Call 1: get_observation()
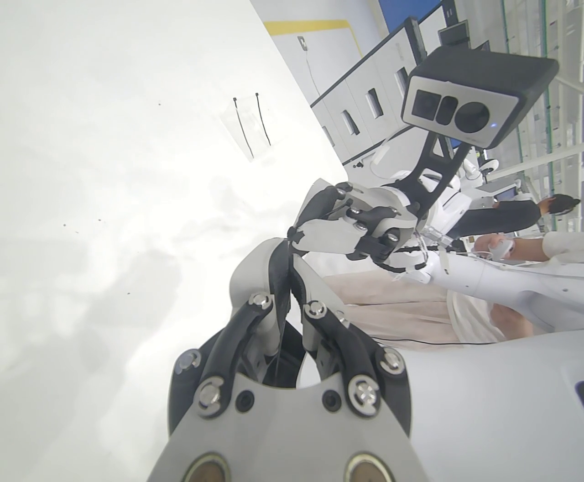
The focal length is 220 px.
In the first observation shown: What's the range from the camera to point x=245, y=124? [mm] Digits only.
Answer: 414
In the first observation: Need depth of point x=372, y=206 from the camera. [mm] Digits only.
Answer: 181
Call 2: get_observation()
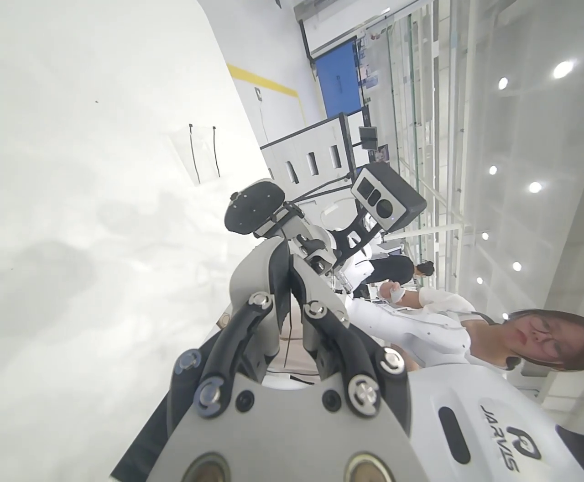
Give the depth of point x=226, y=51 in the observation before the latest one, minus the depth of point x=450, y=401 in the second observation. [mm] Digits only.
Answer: 77
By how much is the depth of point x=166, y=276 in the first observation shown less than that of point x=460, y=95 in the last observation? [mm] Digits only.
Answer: 3110
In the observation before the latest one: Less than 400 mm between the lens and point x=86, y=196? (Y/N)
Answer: Y
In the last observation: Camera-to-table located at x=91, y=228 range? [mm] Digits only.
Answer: 239
